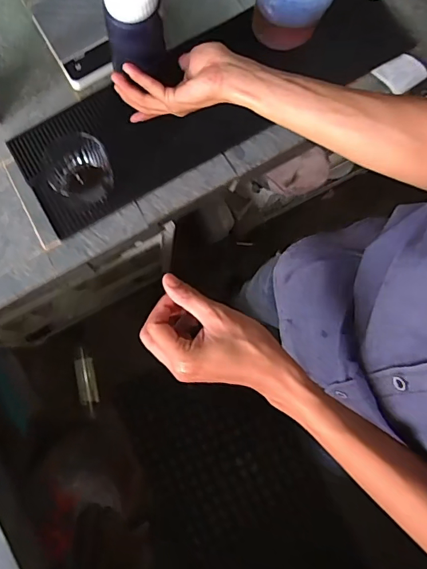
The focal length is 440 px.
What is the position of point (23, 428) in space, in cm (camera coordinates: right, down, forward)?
(-53.8, 39.5, 116.8)

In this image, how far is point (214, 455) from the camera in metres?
1.546

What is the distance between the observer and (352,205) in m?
1.473

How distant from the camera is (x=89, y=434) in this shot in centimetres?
138.7

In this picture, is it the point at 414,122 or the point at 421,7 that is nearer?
the point at 414,122

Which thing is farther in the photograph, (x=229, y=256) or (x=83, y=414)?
(x=229, y=256)

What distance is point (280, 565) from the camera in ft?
4.690

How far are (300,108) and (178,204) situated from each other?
8.42 inches

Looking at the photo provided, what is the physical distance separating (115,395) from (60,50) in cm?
117.2

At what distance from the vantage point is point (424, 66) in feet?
2.241

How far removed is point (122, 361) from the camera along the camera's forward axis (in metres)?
1.546

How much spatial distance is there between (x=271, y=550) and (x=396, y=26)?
139.5 centimetres

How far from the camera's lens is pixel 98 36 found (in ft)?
1.936

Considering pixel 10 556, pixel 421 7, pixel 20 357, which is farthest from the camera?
pixel 20 357

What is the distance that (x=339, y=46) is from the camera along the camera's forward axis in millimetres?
709

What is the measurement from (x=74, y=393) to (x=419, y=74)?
123.9cm

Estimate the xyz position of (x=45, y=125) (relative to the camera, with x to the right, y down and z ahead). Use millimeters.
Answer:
(-252, -237, 585)

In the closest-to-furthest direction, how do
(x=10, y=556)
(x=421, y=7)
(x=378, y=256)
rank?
(x=378, y=256) < (x=10, y=556) < (x=421, y=7)

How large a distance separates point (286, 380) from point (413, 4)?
0.620 m

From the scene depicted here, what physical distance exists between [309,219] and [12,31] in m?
1.104

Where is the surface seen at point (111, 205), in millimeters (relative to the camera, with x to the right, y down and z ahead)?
(-154, -116, 606)

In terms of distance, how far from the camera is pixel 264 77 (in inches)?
19.01

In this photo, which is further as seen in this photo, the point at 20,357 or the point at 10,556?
the point at 20,357
